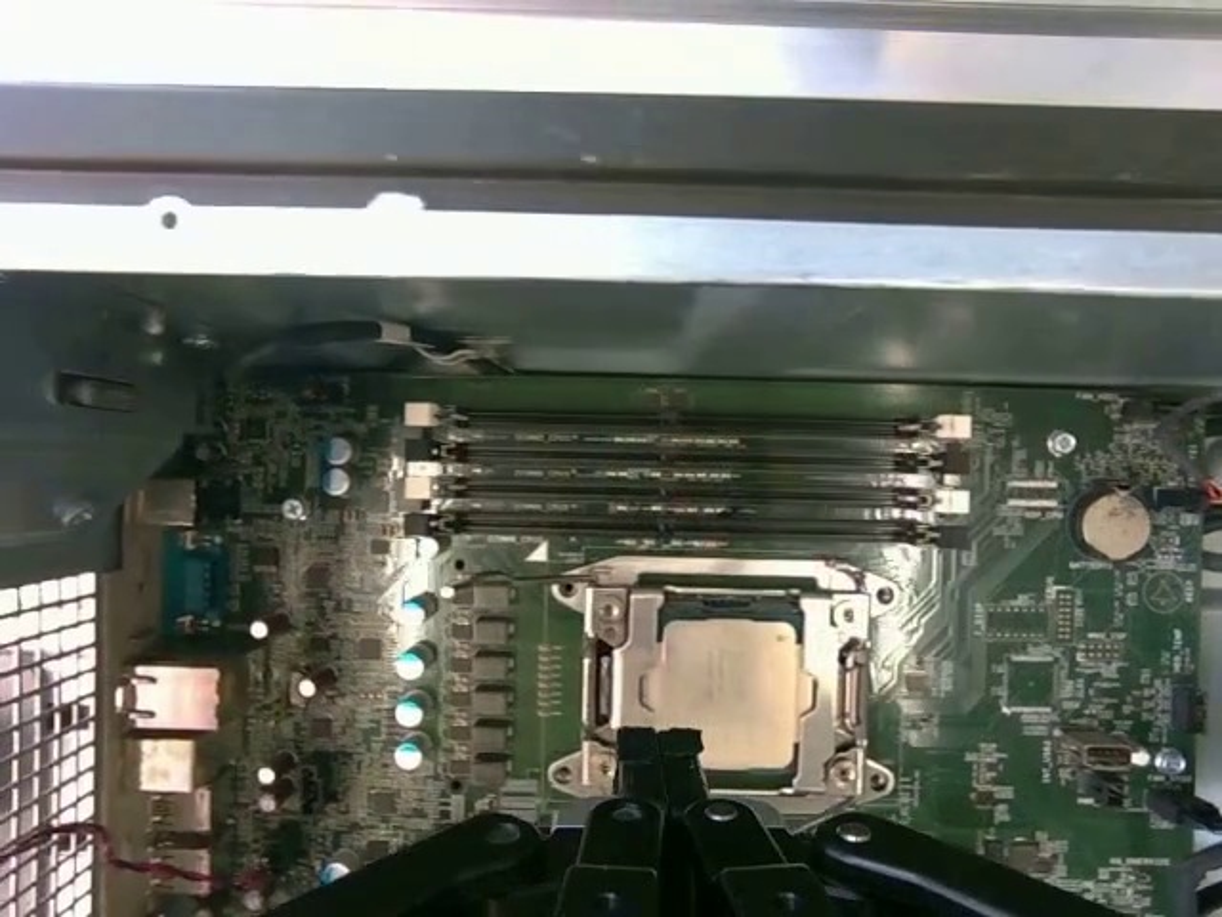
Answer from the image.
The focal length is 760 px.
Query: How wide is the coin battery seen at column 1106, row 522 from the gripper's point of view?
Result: 2 cm
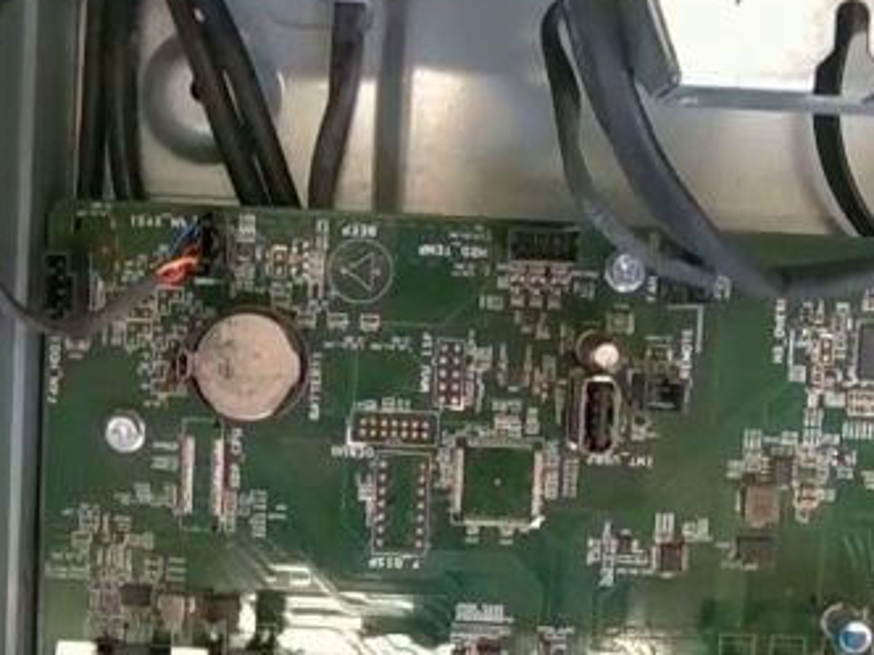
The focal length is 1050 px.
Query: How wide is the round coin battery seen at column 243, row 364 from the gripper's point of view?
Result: 2 cm
